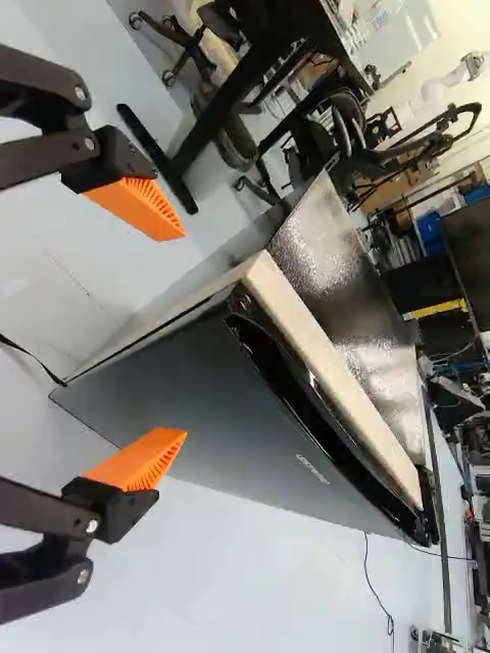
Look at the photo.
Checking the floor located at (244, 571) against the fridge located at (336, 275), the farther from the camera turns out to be the floor.
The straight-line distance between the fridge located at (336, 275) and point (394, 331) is 23.0 cm.
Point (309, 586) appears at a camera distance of 125.4 cm.
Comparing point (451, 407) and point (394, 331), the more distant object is point (451, 407).
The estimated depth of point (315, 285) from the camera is 27.4 cm.
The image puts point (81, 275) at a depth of 85.0 cm.
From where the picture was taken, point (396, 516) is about 31.7 cm away.
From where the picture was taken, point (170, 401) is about 32.8 cm away.
